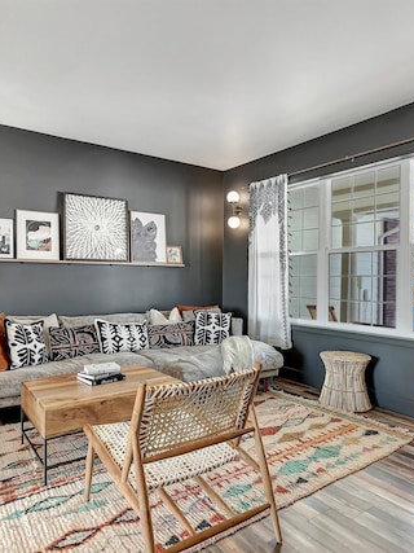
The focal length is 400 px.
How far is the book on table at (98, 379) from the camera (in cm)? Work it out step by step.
Endpoints: (76, 378), (125, 378)
Actual size ≈ 31.9 cm
Apparent size = 125 − 76 = 49 px
Distance = focal length × actual size / apparent size = 400 × 31.9 / 49 = 260.4 cm
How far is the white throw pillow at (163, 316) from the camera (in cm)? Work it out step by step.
Endpoints: (147, 317), (180, 314)
Actual size ≈ 37.7 cm
Apparent size = √((180 − 147)² + (317 − 314)²) = 33 px
Distance = focal length × actual size / apparent size = 400 × 37.7 / 33 = 457.0 cm
